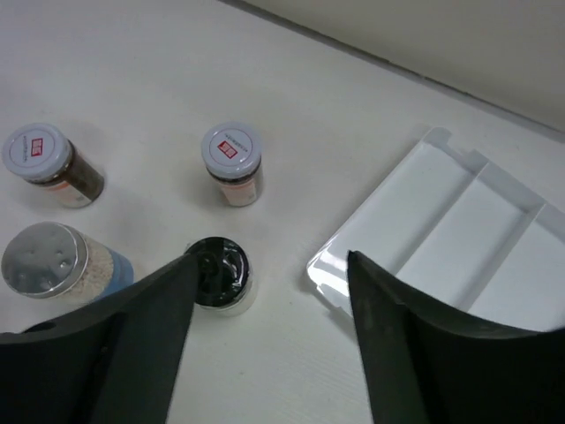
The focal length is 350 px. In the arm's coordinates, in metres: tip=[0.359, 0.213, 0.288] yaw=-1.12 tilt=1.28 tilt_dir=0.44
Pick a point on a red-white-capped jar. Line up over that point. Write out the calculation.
Red-white-capped jar: pixel (232, 152)
Where the gripper would land: (274, 324)
Offset right in the picture ≈ -0.042 m
Offset up in the picture ≈ 0.158 m
Picture right, in the arm's axes = (cos(yaw), sin(yaw)) = (cos(-1.12), sin(-1.12)) = (0.436, -0.900)
Picture up, in the arm's axes = (-sin(yaw), cos(yaw)) = (0.900, 0.436)
Move = offset right × picture right + offset up × picture up = -0.042 × (0.436, -0.900) + 0.158 × (0.900, 0.436) = (0.124, 0.107) m
Goal = tip + move = (0.359, 0.213) + (0.124, 0.107) = (0.483, 0.320) m
Distance to move = √(0.124² + 0.107²) = 0.164 m
Lined up before moving (within 0.02 m)? 0.164 ≥ 0.02, so no
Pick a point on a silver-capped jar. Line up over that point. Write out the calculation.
Silver-capped jar: pixel (49, 261)
Where the gripper would land: (274, 324)
Offset right in the picture ≈ -0.167 m
Offset up in the picture ≈ 0.031 m
Picture right, in the arm's axes = (cos(yaw), sin(yaw)) = (cos(-1.12), sin(-1.12)) = (0.436, -0.900)
Picture up, in the arm's axes = (-sin(yaw), cos(yaw)) = (0.900, 0.436)
Move = offset right × picture right + offset up × picture up = -0.167 × (0.436, -0.900) + 0.031 × (0.900, 0.436) = (-0.045, 0.164) m
Goal = tip + move = (0.359, 0.213) + (-0.045, 0.164) = (0.314, 0.377) m
Distance to move = √((-0.045)² + 0.164²) = 0.170 m
Lined up before moving (within 0.02 m)? 0.170 ≥ 0.02, so no
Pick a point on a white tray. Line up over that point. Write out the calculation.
White tray: pixel (450, 223)
Where the gripper would land: (274, 324)
Offset right in the picture ≈ 0.219 m
Offset up in the picture ≈ 0.118 m
Picture right, in the arm's axes = (cos(yaw), sin(yaw)) = (cos(-1.12), sin(-1.12)) = (0.436, -0.900)
Picture up, in the arm's axes = (-sin(yaw), cos(yaw)) = (0.900, 0.436)
Move = offset right × picture right + offset up × picture up = 0.219 × (0.436, -0.900) + 0.118 × (0.900, 0.436) = (0.202, -0.146) m
Goal = tip + move = (0.359, 0.213) + (0.202, -0.146) = (0.561, 0.067) m
Distance to move = √(0.202² + (-0.146)²) = 0.249 m
Lined up before moving (within 0.02 m)? 0.249 ≥ 0.02, so no
